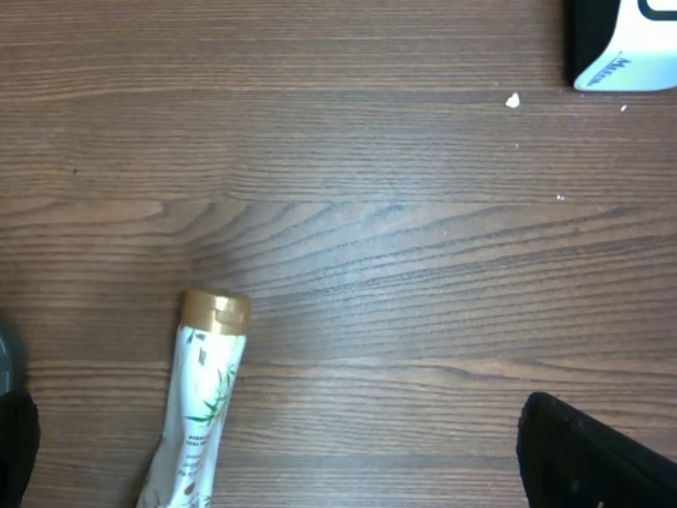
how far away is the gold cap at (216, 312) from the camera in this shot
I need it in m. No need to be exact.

0.30

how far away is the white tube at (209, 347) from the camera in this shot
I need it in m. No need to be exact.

0.30

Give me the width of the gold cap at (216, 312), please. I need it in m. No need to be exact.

0.03

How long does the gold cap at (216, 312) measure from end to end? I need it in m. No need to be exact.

0.05

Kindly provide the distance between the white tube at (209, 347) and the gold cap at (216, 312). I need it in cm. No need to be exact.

2

